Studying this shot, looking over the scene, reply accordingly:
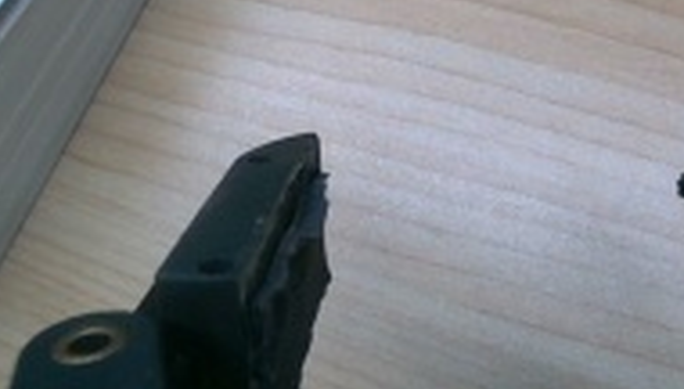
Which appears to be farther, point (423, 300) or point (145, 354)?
point (423, 300)

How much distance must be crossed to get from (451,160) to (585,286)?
35 mm

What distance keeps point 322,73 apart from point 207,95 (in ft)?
0.077

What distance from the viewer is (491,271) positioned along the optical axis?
0.463 feet

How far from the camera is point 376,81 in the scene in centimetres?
16.1

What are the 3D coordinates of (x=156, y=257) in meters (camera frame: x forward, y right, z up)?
(0.148, -0.032, -0.011)

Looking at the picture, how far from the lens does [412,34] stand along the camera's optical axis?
0.165 metres

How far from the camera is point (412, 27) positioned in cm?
16.6

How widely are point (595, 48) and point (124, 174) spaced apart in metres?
0.099

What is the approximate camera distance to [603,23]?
0.163 metres

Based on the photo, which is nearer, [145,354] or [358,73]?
[145,354]

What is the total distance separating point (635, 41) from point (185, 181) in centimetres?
9.8

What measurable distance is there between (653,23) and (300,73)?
77 mm

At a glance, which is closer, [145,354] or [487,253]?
[145,354]

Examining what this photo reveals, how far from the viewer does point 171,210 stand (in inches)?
5.97

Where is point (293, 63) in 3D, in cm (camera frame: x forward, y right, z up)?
(16.4, -1.0, 2.8)

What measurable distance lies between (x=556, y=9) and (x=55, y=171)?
10.7 cm

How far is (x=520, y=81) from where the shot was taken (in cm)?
15.8

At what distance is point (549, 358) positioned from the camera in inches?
5.25

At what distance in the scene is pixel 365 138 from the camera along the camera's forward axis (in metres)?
0.155

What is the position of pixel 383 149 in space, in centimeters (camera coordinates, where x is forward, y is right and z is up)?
(15.4, 0.9, 0.9)
